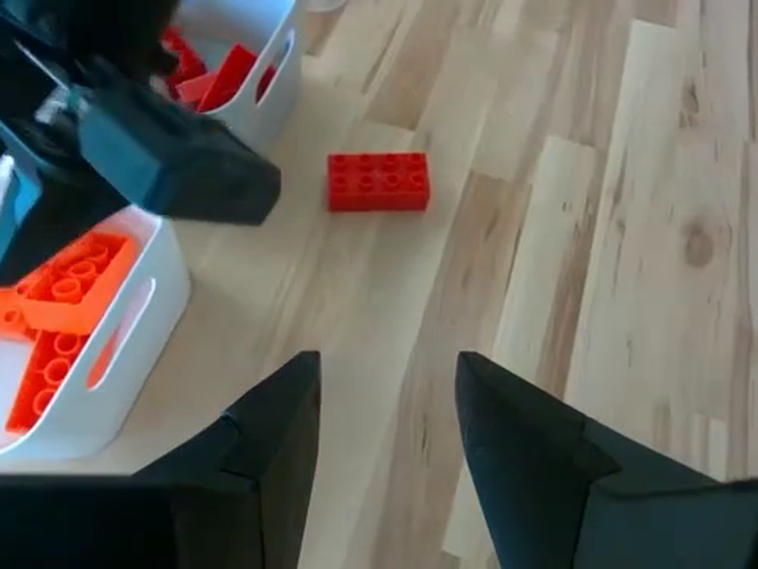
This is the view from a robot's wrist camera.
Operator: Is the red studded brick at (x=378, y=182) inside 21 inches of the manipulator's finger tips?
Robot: Yep.
